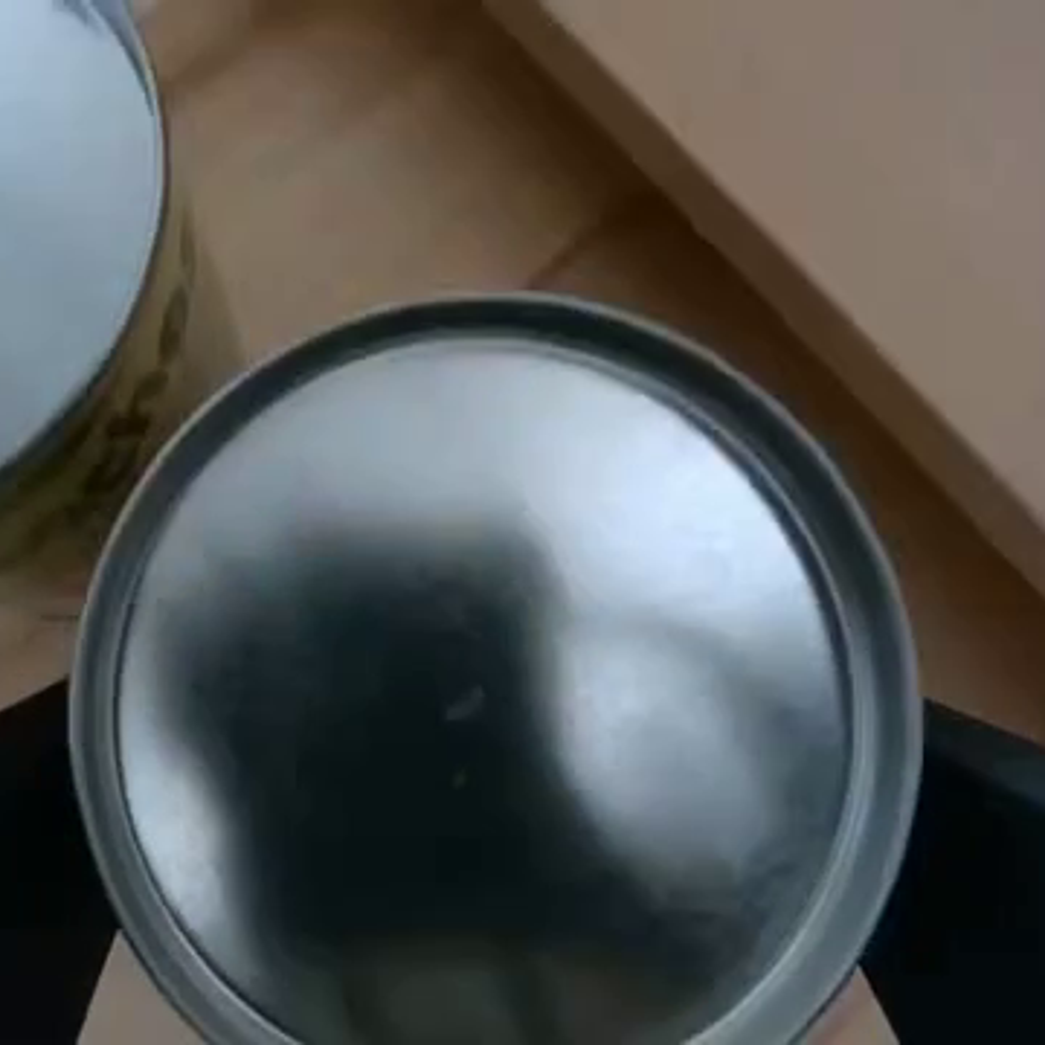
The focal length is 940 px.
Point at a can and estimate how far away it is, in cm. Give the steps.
Location: (494, 692)
Endpoints: (74, 670), (912, 670)
Size in the image = 912 − 74 = 838 px
True size ≈ 6.6 cm
Distance = focal length × true size / size in the image = 940 × 6.6 / 838 = 7.4 cm
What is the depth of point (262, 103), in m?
0.186
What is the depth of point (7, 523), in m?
0.086
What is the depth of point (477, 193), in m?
0.186
